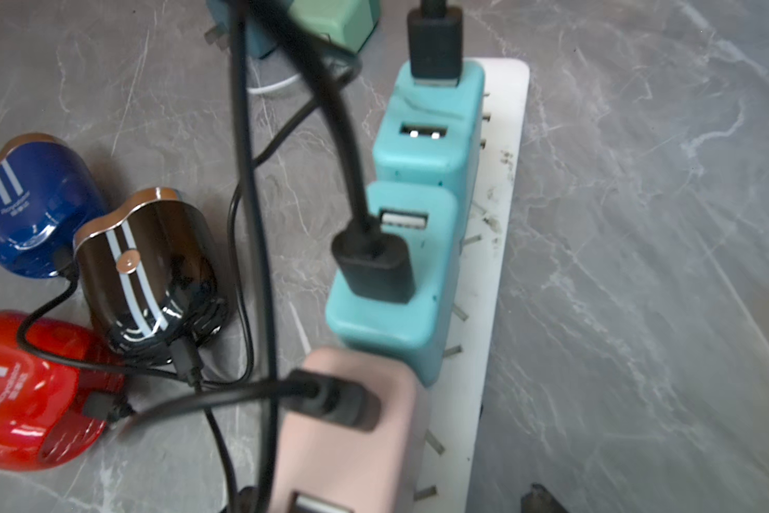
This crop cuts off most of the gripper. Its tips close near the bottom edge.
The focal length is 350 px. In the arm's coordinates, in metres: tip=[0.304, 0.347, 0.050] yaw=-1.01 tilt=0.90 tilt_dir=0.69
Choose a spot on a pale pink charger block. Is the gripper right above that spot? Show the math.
Pale pink charger block: at (342, 469)
Going straight down, the gripper lands at: (394, 504)
Gap right in the image ≈ -0.004 m
Gap up in the image ≈ 0.007 m
Image right, in the arm's axes = (cos(yaw), sin(yaw)) = (cos(-1.01), sin(-1.01)) = (0.532, -0.847)
Image up, in the arm's axes = (-sin(yaw), cos(yaw)) = (0.847, 0.532)
Move = gap right * image right + gap up * image up = -0.004 * (0.532, -0.847) + 0.007 * (0.847, 0.532) = (0.004, 0.007) m
Target = tip + move = (0.304, 0.347) + (0.004, 0.007) = (0.308, 0.354) m
Distance to move = sqrt(0.004^2 + 0.007^2) = 0.008 m
Lined up (within 0.02 m)? 0.008 < 0.02, so yes
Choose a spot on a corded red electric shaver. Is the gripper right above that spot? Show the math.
Corded red electric shaver: at (7, 394)
Going straight down, the gripper lands at: (394, 504)
Gap right in the image ≈ -0.146 m
Gap up in the image ≈ 0.030 m
Image right, in the arm's axes = (cos(yaw), sin(yaw)) = (cos(-1.01), sin(-1.01)) = (0.532, -0.847)
Image up, in the arm's axes = (-sin(yaw), cos(yaw)) = (0.847, 0.532)
Move = gap right * image right + gap up * image up = -0.146 * (0.532, -0.847) + 0.030 * (0.847, 0.532) = (-0.052, 0.140) m
Target = tip + move = (0.304, 0.347) + (-0.052, 0.140) = (0.252, 0.487) m
Distance to move = sqrt((-0.052)^2 + 0.140^2) = 0.149 m
Lined up (within 0.02 m)? 0.149 >= 0.02, so no
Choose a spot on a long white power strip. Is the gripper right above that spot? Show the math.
Long white power strip: at (493, 227)
Going straight down, the gripper lands at: (394, 504)
Gap right in the image ≈ 0.035 m
Gap up in the image ≈ 0.086 m
Image right, in the arm's axes = (cos(yaw), sin(yaw)) = (cos(-1.01), sin(-1.01)) = (0.532, -0.847)
Image up, in the arm's axes = (-sin(yaw), cos(yaw)) = (0.847, 0.532)
Move = gap right * image right + gap up * image up = 0.035 * (0.532, -0.847) + 0.086 * (0.847, 0.532) = (0.091, 0.016) m
Target = tip + move = (0.304, 0.347) + (0.091, 0.016) = (0.395, 0.363) m
Distance to move = sqrt(0.091^2 + 0.016^2) = 0.092 m
Lined up (within 0.02 m)? 0.092 >= 0.02, so no
